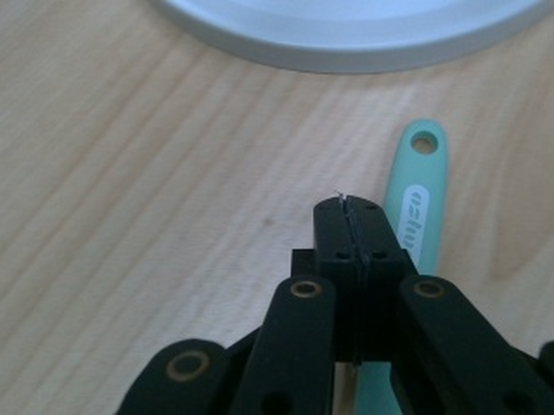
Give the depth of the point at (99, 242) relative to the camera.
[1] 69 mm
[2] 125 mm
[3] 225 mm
[2] 125 mm
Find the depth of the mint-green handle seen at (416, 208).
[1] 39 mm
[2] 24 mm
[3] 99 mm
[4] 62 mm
[3] 99 mm
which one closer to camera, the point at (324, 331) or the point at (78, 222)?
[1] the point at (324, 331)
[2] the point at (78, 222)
[1] the point at (324, 331)
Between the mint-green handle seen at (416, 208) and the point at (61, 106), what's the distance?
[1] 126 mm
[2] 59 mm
[1] 126 mm
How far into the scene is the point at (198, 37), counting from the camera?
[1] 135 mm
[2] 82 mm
[1] 135 mm
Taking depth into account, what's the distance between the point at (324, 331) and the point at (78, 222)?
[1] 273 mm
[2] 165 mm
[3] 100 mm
[3] 100 mm
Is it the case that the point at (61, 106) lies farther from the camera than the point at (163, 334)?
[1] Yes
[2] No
[1] Yes
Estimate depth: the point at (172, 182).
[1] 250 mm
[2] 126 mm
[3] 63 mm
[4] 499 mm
[2] 126 mm
